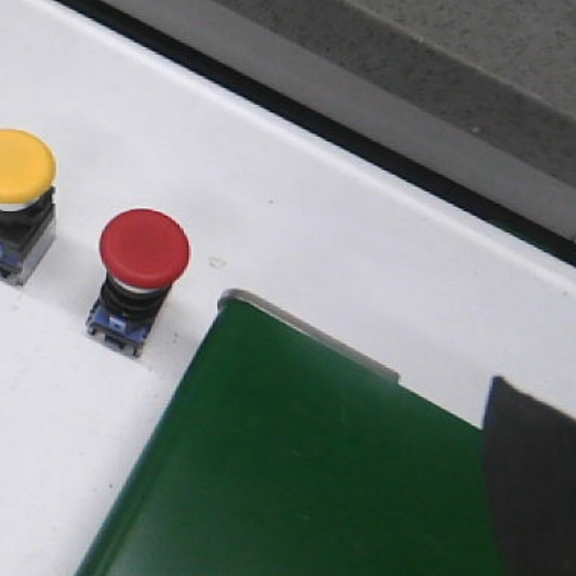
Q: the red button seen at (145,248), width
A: Roughly 3.7 cm.
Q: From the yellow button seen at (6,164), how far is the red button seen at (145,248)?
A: Roughly 6.8 cm.
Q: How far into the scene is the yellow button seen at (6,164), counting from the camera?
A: Roughly 31.4 cm.
